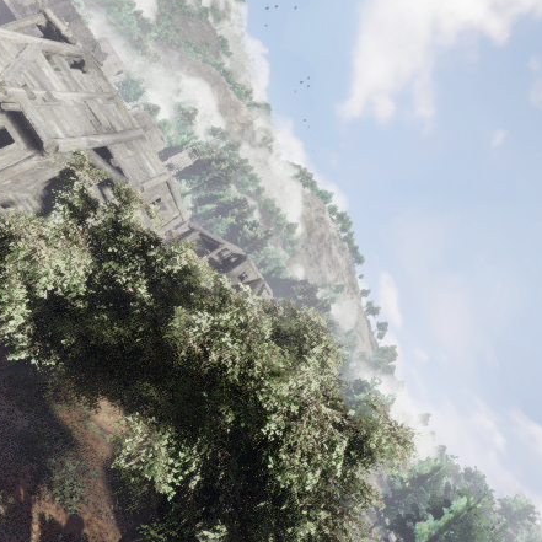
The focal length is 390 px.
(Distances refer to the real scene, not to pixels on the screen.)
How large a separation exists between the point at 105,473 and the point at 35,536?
184 inches

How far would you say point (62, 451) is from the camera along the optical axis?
1445 centimetres

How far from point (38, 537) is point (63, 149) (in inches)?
466

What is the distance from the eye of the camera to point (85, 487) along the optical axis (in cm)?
1373

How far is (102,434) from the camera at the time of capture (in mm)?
17892

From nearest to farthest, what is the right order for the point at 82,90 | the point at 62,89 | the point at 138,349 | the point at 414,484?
the point at 138,349
the point at 62,89
the point at 82,90
the point at 414,484

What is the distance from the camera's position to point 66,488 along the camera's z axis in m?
13.1

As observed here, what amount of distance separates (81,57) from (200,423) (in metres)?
18.6

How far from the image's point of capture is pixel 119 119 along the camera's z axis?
63.8 feet

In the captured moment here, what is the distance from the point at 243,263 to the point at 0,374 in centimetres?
2912

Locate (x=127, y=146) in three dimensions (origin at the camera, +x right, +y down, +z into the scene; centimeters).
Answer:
(-667, -601, 1905)

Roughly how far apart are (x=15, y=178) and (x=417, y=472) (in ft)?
142

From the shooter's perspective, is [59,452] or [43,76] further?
[43,76]

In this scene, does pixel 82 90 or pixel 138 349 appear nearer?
pixel 138 349

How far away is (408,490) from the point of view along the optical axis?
41821mm

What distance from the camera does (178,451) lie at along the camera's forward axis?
881 centimetres

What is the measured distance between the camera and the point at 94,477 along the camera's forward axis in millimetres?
14480

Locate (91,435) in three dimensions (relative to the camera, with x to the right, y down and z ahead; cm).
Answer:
(-681, 624, 1720)

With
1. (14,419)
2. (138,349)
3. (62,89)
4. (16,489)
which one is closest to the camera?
(138,349)

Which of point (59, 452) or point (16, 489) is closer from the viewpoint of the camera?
point (16, 489)

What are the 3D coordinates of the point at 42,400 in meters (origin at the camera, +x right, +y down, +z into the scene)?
(-8.39, 4.65, 16.62)

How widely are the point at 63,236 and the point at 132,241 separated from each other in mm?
1503

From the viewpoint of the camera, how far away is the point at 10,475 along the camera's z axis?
11.9 m
